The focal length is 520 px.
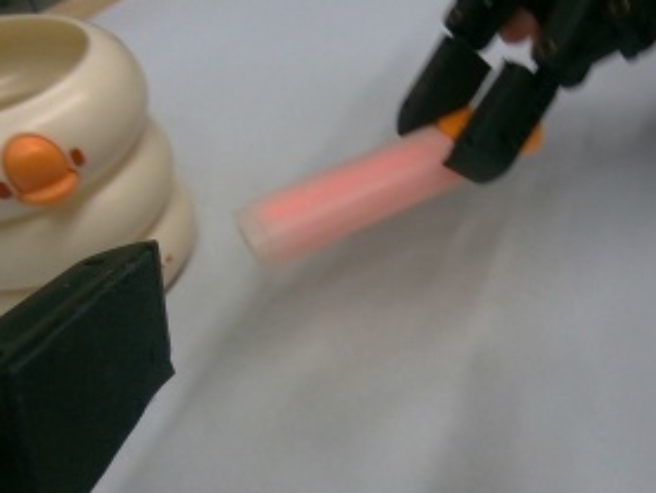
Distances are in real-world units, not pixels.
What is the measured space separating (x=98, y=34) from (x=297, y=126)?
138 mm

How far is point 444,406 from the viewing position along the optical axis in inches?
7.37

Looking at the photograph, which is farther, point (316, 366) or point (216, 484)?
point (316, 366)

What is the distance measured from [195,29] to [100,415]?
403mm

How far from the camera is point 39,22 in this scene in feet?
0.681

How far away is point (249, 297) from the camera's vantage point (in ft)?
0.755

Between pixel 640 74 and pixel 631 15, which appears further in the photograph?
pixel 640 74

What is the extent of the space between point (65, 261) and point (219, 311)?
6.3 centimetres

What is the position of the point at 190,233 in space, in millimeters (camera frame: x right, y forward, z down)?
(-62, 239, -6)

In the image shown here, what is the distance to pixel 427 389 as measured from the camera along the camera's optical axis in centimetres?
19.2

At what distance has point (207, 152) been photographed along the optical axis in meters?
0.305

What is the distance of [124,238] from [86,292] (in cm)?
13.4

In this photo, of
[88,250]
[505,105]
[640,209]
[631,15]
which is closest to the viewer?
[631,15]

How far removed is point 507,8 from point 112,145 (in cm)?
15.2

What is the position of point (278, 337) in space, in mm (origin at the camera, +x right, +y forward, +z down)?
(-20, 215, 38)

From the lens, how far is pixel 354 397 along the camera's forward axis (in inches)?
7.62

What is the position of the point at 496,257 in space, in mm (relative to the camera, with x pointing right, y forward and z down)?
(78, 233, 5)

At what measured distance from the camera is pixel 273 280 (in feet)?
0.772

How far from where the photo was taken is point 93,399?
0.072m

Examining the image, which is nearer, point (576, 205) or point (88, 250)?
point (88, 250)

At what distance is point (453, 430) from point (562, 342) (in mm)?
59

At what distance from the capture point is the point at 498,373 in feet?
0.635

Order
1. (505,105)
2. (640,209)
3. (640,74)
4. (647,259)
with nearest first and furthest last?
(505,105), (647,259), (640,209), (640,74)
